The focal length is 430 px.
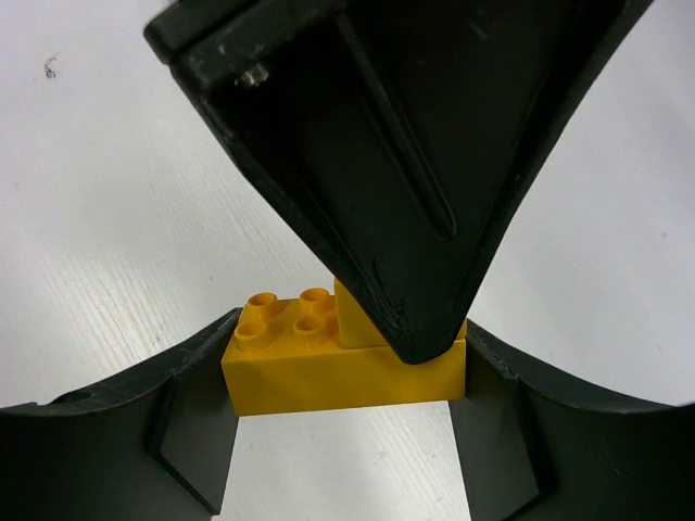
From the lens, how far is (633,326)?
1.004 feet

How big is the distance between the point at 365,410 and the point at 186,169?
21.1cm

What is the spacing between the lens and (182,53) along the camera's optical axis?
2.16 inches

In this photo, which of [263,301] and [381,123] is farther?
[263,301]

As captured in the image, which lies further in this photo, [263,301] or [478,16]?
[263,301]

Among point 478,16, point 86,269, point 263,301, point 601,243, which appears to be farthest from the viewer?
point 601,243

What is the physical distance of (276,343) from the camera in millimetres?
117

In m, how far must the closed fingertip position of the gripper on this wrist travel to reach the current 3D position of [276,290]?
0.156

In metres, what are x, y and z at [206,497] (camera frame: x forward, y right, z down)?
(0.103, -0.033, 0.058)

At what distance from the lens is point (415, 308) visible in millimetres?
93

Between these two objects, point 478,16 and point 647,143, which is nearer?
point 478,16

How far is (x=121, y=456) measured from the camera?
6.6 cm

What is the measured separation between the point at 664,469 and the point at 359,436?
261 millimetres

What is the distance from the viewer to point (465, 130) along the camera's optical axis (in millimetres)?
72

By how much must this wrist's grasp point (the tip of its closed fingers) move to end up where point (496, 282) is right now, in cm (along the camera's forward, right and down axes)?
(15.7, 11.0, -0.4)

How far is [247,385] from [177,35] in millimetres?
88

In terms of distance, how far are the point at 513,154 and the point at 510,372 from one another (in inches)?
1.72

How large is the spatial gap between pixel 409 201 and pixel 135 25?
34.1cm

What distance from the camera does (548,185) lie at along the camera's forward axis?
1.045 ft

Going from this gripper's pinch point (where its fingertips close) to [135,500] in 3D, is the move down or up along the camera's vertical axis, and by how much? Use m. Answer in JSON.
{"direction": "down", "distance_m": 0.020}

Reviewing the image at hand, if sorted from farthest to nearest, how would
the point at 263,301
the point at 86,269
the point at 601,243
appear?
the point at 601,243 > the point at 86,269 > the point at 263,301

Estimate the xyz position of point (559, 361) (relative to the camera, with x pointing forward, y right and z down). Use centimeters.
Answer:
(30.0, 15.3, 7.3)

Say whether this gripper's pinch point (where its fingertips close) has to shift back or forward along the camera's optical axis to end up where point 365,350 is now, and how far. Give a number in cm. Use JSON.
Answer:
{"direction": "back", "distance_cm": 3.9}

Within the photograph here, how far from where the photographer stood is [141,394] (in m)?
0.077

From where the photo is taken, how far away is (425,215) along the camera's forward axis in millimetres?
80

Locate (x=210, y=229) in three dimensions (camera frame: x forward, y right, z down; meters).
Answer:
(0.302, -0.094, -0.021)

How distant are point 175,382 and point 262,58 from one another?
0.210 feet
